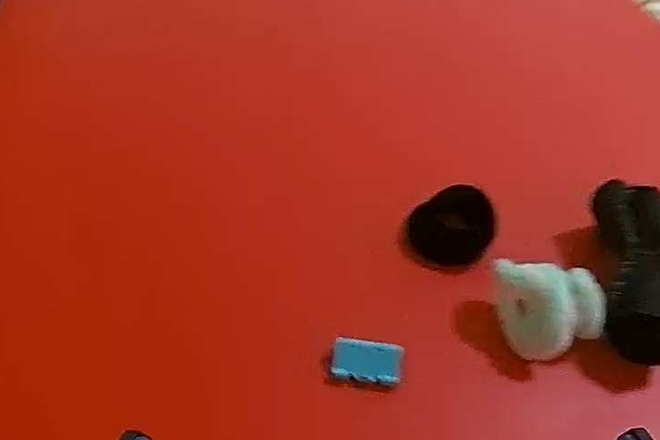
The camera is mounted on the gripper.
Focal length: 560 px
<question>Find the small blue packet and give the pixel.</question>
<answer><367, 361></answer>
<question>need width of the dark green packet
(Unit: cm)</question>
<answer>No dark green packet visible.</answer>
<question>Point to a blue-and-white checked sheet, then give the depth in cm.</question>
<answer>Blue-and-white checked sheet not visible.</answer>
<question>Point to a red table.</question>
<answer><218, 109></answer>
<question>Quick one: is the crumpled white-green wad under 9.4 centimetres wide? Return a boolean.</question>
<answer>True</answer>
